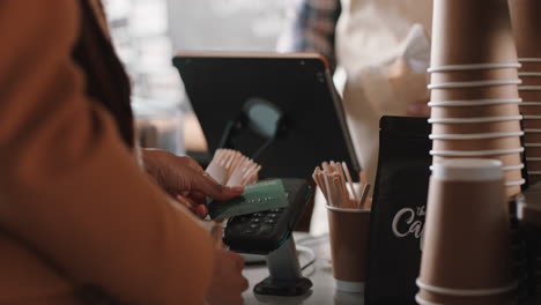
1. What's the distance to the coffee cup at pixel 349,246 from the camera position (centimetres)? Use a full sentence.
The coffee cup at pixel 349,246 lies at roughly 114.0 centimetres from the camera.
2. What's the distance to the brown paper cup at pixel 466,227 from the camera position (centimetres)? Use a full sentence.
The brown paper cup at pixel 466,227 lies at roughly 86.7 centimetres from the camera.
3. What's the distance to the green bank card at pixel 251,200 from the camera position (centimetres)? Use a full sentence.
The green bank card at pixel 251,200 lies at roughly 112.2 centimetres from the camera.
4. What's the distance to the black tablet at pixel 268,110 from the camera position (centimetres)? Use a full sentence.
The black tablet at pixel 268,110 lies at roughly 149.5 centimetres from the camera.
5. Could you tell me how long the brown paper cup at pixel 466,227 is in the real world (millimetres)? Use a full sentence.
Tip to tip, the brown paper cup at pixel 466,227 measures about 104 millimetres.
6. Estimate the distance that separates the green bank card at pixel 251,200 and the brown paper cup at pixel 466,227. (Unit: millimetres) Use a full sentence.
distance from the green bank card at pixel 251,200 to the brown paper cup at pixel 466,227 is roughly 312 millimetres
